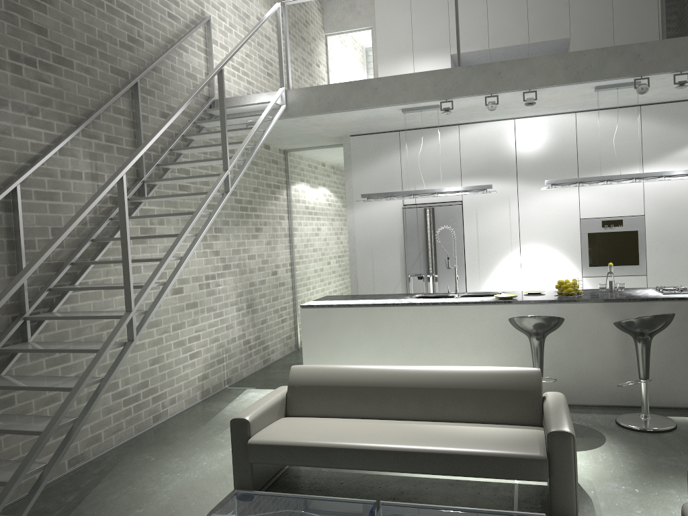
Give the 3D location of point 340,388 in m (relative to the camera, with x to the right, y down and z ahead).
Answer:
(-0.03, 0.93, 4.27)

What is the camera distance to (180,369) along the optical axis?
19.6 ft

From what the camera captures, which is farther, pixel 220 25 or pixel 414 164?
pixel 414 164

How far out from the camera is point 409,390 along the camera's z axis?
413 centimetres

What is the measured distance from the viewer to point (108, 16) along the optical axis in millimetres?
5143

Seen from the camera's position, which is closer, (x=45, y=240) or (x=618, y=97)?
(x=45, y=240)

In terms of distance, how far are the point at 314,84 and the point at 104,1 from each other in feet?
18.0

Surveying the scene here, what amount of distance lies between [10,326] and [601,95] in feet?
19.2

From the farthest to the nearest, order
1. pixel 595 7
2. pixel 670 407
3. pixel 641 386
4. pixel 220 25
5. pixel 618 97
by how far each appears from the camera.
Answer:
1. pixel 595 7
2. pixel 220 25
3. pixel 618 97
4. pixel 670 407
5. pixel 641 386

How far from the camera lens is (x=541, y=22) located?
912 centimetres

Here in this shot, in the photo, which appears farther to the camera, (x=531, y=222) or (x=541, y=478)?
(x=531, y=222)

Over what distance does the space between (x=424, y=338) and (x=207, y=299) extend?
2417mm

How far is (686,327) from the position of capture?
16.9 ft

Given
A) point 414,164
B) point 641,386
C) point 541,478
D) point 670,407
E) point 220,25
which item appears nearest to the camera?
point 541,478

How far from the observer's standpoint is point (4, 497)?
9.39 feet

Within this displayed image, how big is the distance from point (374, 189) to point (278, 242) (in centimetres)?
164

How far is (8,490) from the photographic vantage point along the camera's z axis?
2.89 metres

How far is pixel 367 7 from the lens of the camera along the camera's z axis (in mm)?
10692

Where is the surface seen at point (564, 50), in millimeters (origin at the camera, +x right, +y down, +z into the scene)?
(3560, -3364, 9639)

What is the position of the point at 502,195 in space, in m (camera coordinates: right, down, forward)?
(1.96, -0.77, 7.36)

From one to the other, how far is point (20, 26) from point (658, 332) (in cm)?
530

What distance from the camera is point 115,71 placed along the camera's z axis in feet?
17.1

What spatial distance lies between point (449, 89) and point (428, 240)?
2.16 m
